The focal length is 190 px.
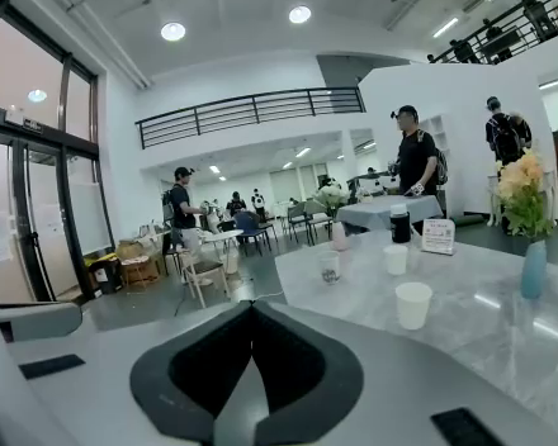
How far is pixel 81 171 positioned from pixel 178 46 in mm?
3646

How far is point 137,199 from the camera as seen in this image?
362.6 cm

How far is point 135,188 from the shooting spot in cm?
355.3

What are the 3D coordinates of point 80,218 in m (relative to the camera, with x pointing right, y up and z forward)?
(-3.287, 0.017, 2.215)

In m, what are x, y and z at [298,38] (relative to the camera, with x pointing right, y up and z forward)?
(0.678, 4.839, 3.822)

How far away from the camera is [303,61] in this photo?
4.30 meters

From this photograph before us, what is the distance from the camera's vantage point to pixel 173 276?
3.02 metres

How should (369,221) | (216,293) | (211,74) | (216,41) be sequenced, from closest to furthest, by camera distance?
(369,221), (216,293), (216,41), (211,74)

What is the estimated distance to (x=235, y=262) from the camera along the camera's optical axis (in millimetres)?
2847

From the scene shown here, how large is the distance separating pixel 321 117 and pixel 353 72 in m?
2.02

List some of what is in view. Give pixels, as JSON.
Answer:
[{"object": "clear glass cup", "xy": [329, 267]}]

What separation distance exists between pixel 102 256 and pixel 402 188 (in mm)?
4847

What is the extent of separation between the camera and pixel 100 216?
8.998ft

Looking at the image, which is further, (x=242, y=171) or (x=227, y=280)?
(x=242, y=171)

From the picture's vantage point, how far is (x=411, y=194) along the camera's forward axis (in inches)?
65.84

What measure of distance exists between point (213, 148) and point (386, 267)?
14.573 ft

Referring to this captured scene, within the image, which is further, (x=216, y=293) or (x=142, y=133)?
(x=142, y=133)

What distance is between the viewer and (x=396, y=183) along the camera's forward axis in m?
3.91
